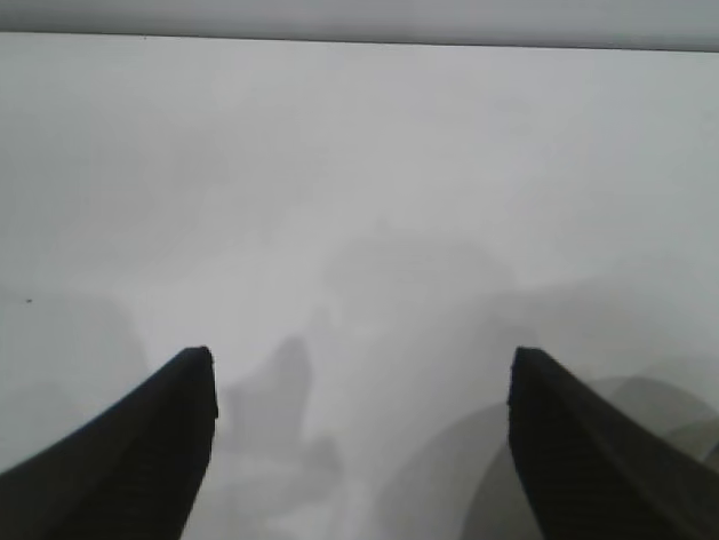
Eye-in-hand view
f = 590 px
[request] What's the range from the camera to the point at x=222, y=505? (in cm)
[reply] Somewhere near 24.0 cm.
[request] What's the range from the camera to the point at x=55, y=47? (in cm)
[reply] Somewhere near 25.8 cm.
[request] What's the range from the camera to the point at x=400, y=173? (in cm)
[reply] Somewhere near 30.6 cm.
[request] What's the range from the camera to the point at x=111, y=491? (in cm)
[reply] Somewhere near 7.7 cm.
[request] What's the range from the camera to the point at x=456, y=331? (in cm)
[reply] Somewhere near 29.7 cm.
